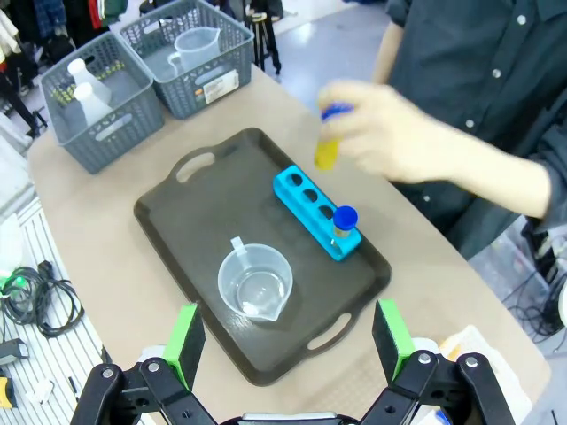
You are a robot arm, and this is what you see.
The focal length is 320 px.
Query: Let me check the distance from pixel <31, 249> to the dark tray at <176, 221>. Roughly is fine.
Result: Approximately 50 cm
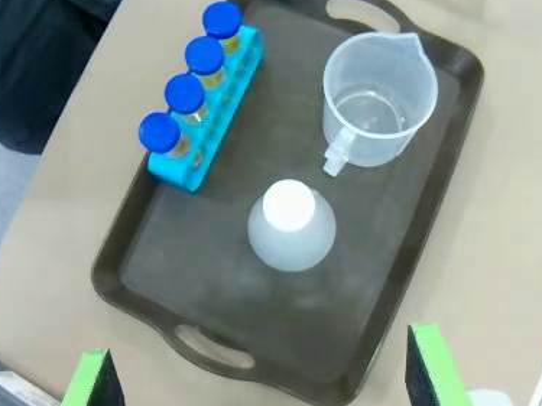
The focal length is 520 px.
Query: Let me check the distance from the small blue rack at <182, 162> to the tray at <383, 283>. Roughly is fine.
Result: Approximately 23 cm
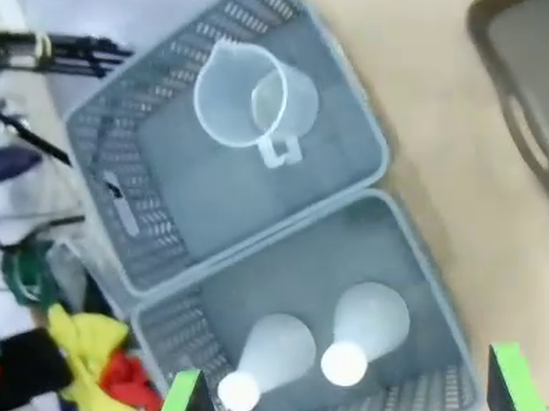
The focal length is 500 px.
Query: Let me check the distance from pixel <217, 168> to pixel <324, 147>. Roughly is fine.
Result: Approximately 13 cm
